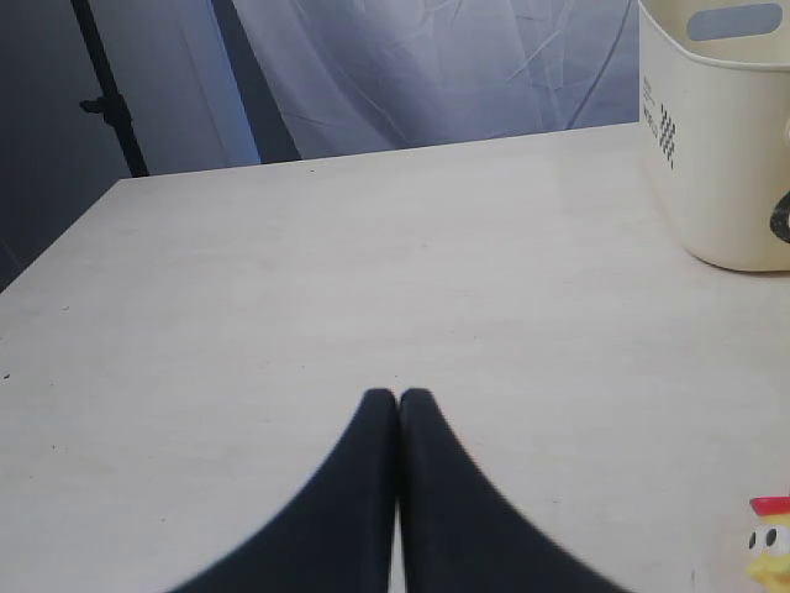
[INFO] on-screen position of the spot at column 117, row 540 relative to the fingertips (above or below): below
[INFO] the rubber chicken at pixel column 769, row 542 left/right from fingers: right by 6.3 inches
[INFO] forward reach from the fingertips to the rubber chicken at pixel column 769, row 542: 4.1 inches
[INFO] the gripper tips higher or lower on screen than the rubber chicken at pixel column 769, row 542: higher
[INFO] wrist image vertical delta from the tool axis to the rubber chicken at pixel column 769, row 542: down by 5.1 inches
